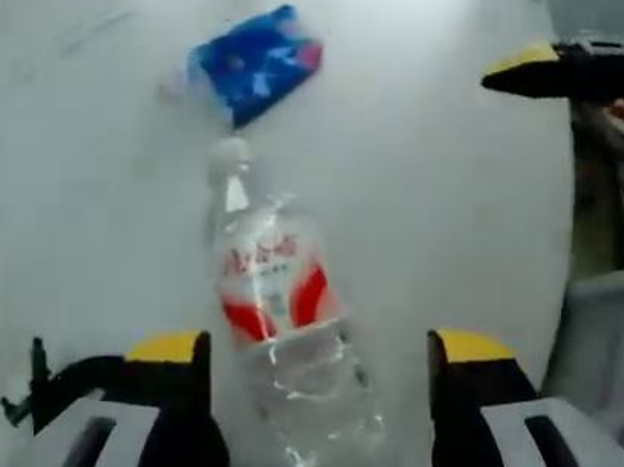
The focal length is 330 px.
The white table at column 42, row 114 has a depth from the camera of 21.0 cm.
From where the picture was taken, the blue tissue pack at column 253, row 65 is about 24.5 cm away.
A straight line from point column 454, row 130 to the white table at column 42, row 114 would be 39.3 cm long.
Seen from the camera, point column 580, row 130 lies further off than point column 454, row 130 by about 92.5 cm.
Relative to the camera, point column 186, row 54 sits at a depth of 26.9 cm.
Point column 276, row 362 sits 11.8 cm from the camera.
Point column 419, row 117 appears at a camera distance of 27.2 cm.
